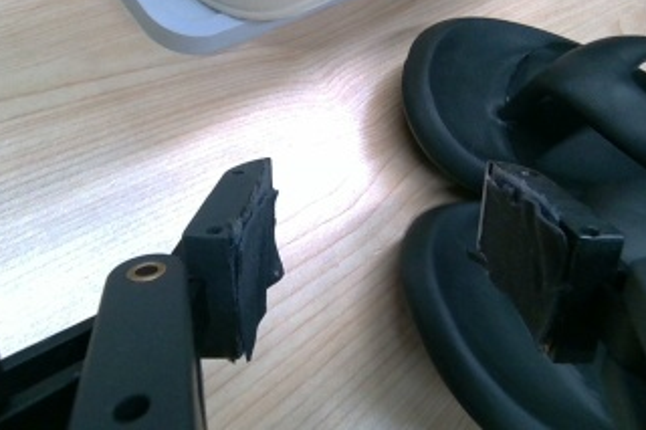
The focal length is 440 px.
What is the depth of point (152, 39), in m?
0.188
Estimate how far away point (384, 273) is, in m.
0.188
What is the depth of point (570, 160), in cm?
21.9
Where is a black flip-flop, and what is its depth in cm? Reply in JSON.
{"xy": [523, 97], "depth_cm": 21.8}
